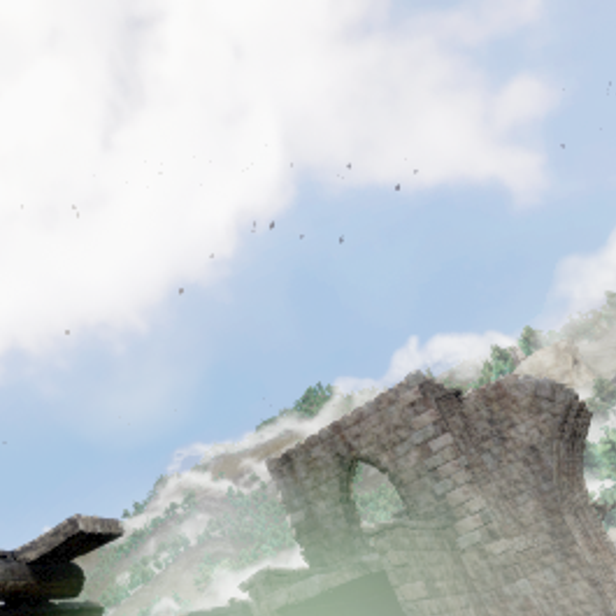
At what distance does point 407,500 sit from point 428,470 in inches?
43.3

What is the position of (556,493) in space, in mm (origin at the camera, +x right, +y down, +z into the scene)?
(6648, 5277, 21219)

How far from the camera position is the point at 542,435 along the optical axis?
2211cm

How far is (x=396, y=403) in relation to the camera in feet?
78.4

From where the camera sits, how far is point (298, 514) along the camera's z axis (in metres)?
24.3

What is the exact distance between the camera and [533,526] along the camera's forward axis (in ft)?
70.3

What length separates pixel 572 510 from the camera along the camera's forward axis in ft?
69.0

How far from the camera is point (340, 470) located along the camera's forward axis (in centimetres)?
2412

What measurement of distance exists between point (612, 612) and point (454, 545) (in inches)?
165

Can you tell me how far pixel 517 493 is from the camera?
71.8 feet

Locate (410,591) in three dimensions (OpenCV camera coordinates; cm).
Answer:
(236, 664, 1697)

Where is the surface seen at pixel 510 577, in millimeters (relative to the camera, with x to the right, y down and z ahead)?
(5535, 7608, 20869)

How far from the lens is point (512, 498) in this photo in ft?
71.9

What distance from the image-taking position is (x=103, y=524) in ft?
15.4

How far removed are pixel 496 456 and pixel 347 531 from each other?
4985mm
